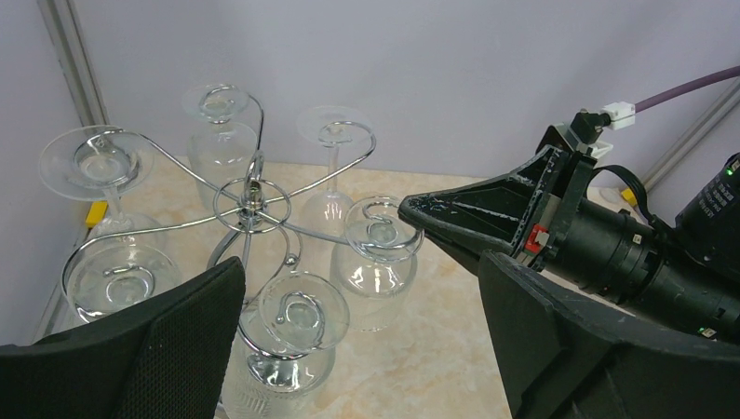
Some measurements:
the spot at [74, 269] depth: 0.226 metres.
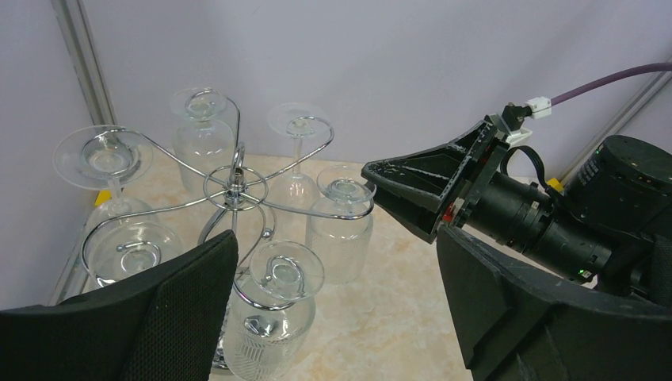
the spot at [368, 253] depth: 0.693 metres.
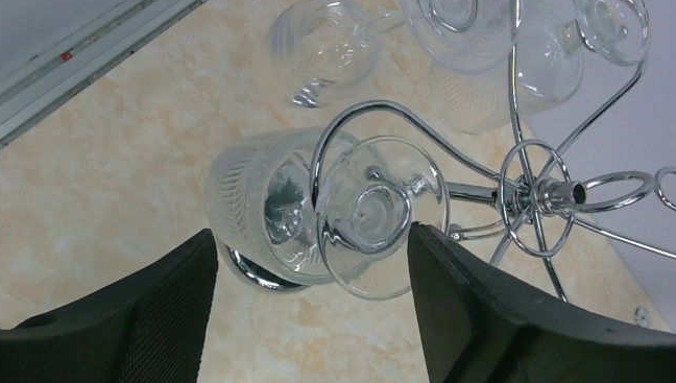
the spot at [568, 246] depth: 0.747 metres.
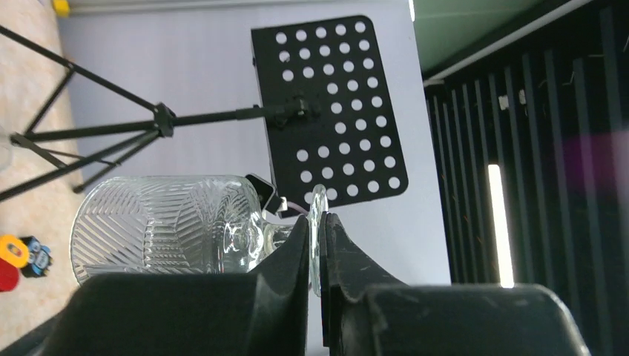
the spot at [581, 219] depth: 1.807 metres.
